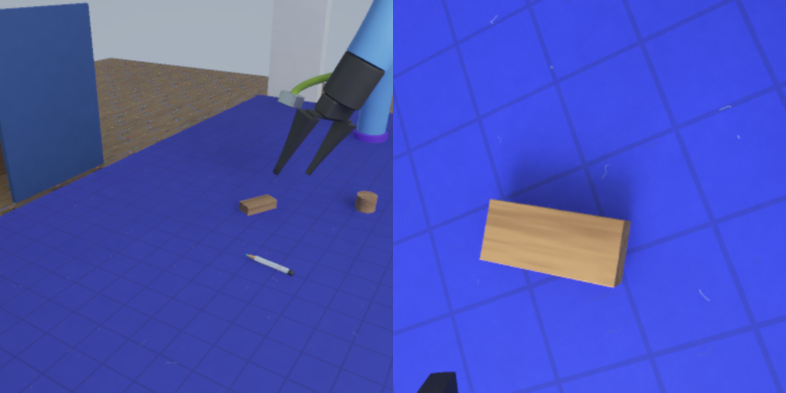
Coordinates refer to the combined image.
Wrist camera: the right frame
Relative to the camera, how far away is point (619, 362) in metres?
0.187

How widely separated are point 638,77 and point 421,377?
0.644 ft

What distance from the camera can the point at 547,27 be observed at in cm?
21.3

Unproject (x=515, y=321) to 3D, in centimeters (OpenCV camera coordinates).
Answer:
(-3.8, 6.4, 20.3)

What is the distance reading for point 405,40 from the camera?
0.238 m

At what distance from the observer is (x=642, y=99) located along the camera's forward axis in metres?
0.195

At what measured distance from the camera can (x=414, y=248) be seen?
223 millimetres

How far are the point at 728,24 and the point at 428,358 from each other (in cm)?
23.0

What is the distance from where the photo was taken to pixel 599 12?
206 mm

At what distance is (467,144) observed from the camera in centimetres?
22.0

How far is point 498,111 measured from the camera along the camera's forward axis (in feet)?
0.711

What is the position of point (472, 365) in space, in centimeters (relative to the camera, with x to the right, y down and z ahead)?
(-6.1, 8.9, 20.7)

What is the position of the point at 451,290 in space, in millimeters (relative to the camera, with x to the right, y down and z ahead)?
(-75, 51, 214)

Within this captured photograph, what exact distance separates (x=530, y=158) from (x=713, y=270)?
0.106 m

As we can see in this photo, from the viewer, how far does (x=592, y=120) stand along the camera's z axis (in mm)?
201
